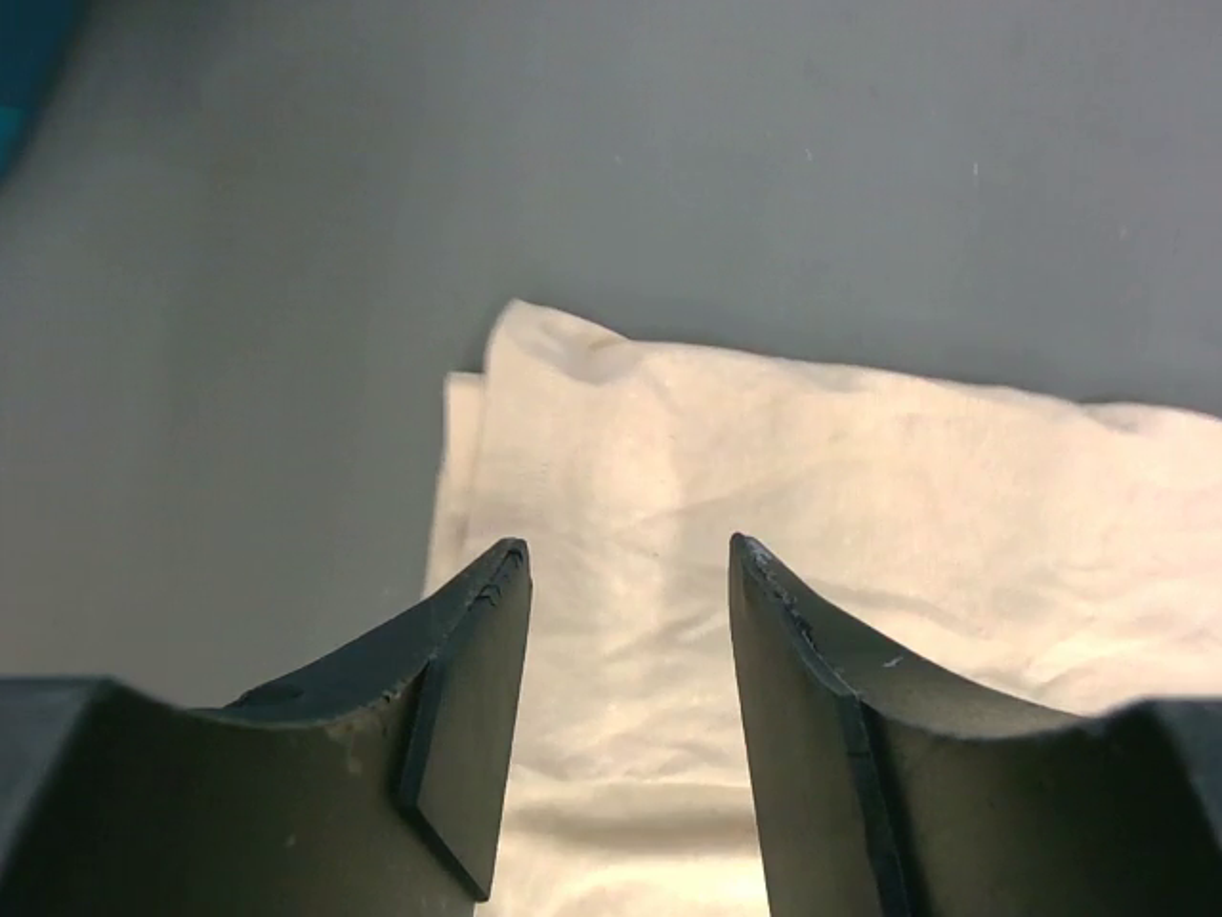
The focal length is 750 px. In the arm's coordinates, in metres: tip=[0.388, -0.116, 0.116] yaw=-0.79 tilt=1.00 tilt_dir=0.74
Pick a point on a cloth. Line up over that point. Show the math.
Cloth: pixel (1028, 539)
Spot straight below the gripper: (614, 557)
Offset right in the picture ≈ 0.132 m
Offset up in the picture ≈ 0.004 m
Picture right, in the arm's axes = (cos(yaw), sin(yaw)) = (cos(-0.79), sin(-0.79)) = (0.704, -0.710)
Picture up, in the arm's axes = (-sin(yaw), cos(yaw)) = (0.710, 0.704)
Move = offset right × picture right + offset up × picture up = 0.132 × (0.704, -0.710) + 0.004 × (0.710, 0.704) = (0.096, -0.091) m
Goal = tip + move = (0.388, -0.116) + (0.096, -0.091) = (0.484, -0.207) m
Length of the move = √(0.096² + (-0.091)²) = 0.132 m
Lined up before the move (within 0.02 m)? 0.132 ≥ 0.02, so no
